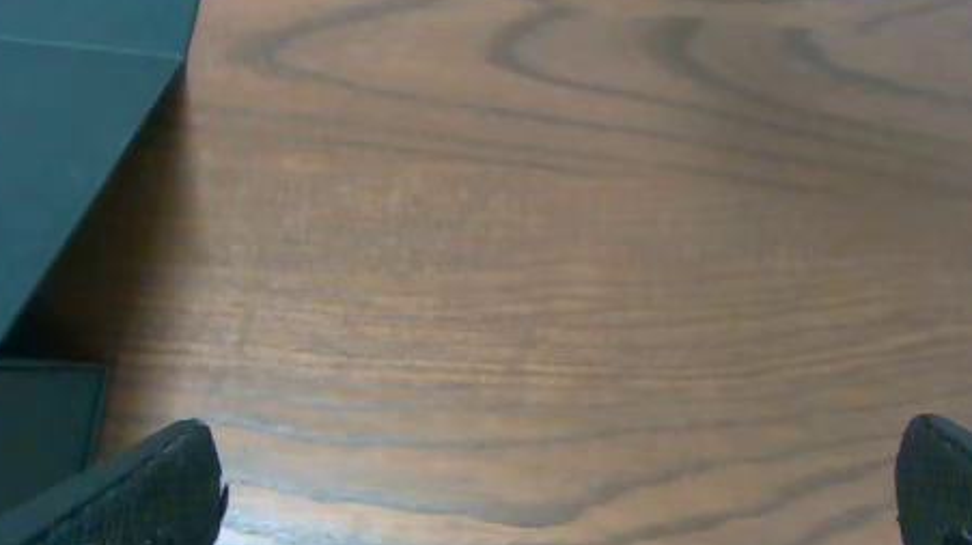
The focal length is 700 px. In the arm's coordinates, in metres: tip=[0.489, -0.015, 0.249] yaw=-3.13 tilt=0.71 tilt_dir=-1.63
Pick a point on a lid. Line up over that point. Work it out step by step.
Lid: pixel (29, 11)
Spot straight below the gripper: (518, 430)
Gap right in the picture ≈ -0.272 m
Gap up in the picture ≈ 0.216 m
Picture right, in the arm's axes = (cos(yaw), sin(yaw)) = (cos(-3.13), sin(-3.13)) = (-1.000, -0.012)
Picture up, in the arm's axes = (-sin(yaw), cos(yaw)) = (0.012, -1.000)
Move = gap right × picture right + gap up × picture up = -0.272 × (-1.000, -0.012) + 0.216 × (0.012, -1.000) = (0.275, -0.213) m
New position = tip + move = (0.489, -0.015) + (0.275, -0.213) = (0.764, -0.228) m
Distance to move = √(0.275² + (-0.213)²) = 0.348 m
Lined up already (within 0.02 m)? 0.348 ≥ 0.02, so no
